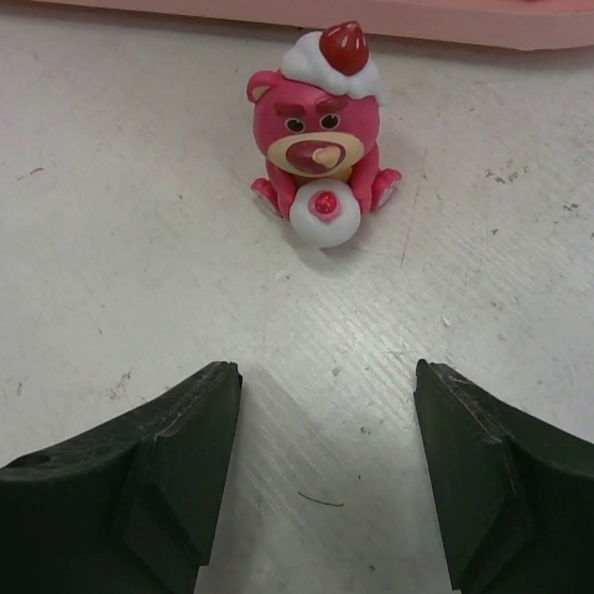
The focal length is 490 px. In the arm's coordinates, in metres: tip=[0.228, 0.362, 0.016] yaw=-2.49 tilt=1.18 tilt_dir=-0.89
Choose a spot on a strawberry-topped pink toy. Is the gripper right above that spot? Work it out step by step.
Strawberry-topped pink toy: at (316, 105)
Spot straight below the gripper: (324, 362)
Offset right in the image ≈ 0.002 m
Offset up in the image ≈ 0.059 m
Image right, in the arm's axes = (cos(yaw), sin(yaw)) = (cos(-2.49), sin(-2.49)) = (-0.795, -0.606)
Image up, in the arm's axes = (-sin(yaw), cos(yaw)) = (0.606, -0.795)
Move = offset right · image right + offset up · image up = 0.002 · (-0.795, -0.606) + 0.059 · (0.606, -0.795) = (0.034, -0.048) m
Target = tip + move = (0.228, 0.362) + (0.034, -0.048) = (0.262, 0.314) m
Distance to move = √(0.034² + (-0.048)²) = 0.059 m
Lined up (within 0.02 m)? 0.059 ≥ 0.02, so no
